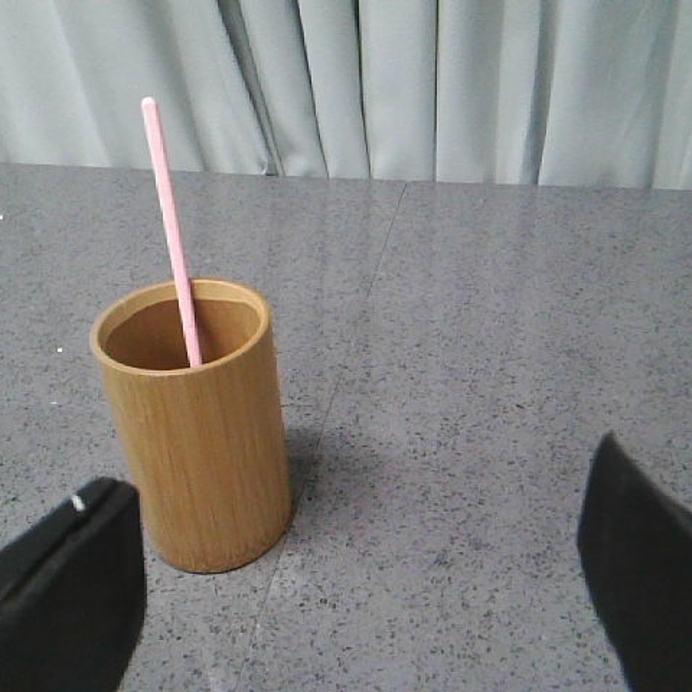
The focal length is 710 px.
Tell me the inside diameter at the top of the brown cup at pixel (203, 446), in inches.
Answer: 3.0
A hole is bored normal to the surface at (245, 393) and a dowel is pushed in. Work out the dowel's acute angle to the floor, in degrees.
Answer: 0
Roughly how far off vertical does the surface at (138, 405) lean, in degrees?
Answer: 0
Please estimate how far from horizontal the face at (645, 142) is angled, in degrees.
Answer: 87
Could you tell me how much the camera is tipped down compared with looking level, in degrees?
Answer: 36
